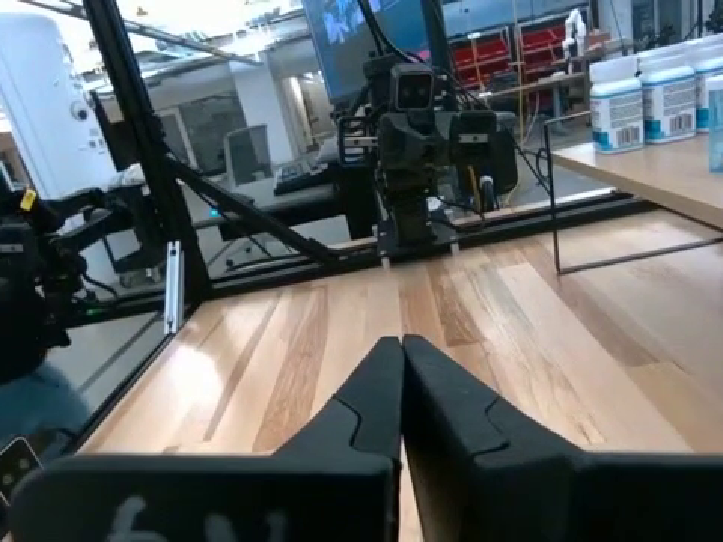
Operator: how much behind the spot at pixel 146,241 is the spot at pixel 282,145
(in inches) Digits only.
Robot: 144.3
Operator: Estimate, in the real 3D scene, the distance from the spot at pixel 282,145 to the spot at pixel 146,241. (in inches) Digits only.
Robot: 151.3
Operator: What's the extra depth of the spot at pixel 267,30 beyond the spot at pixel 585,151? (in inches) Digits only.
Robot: 145.2
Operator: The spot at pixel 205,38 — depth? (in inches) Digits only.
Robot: 161.6
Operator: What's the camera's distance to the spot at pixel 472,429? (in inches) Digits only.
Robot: 2.5
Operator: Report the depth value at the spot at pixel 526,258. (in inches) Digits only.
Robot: 26.2
